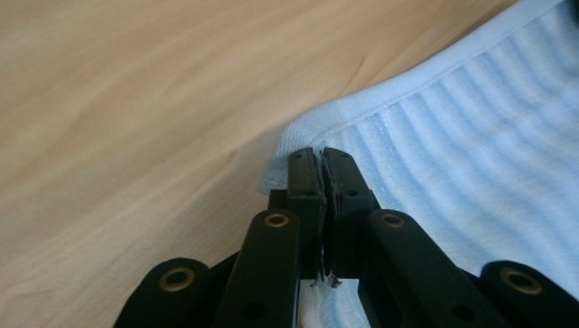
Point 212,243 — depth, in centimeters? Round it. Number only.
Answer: 13
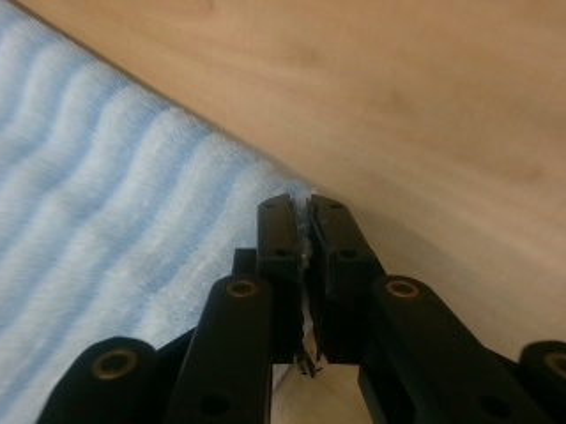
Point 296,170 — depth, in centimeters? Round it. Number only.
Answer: 14
